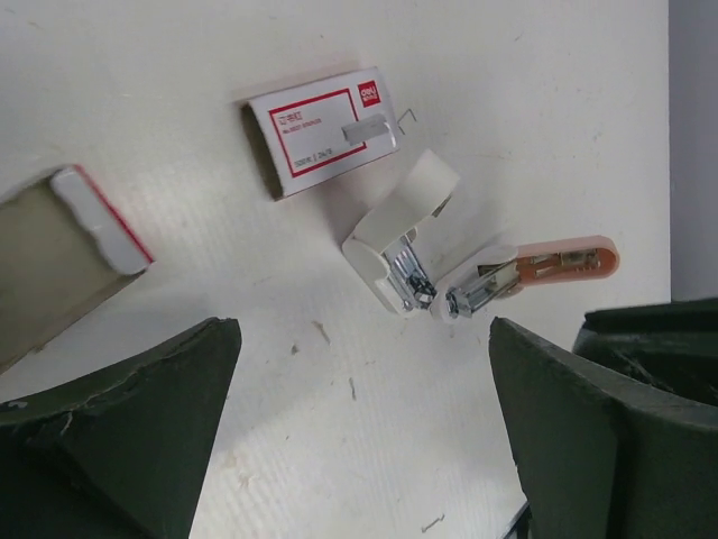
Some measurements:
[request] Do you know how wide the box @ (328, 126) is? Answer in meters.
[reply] approximately 0.038 meters
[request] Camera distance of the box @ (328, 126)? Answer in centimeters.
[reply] approximately 18.4 centimeters
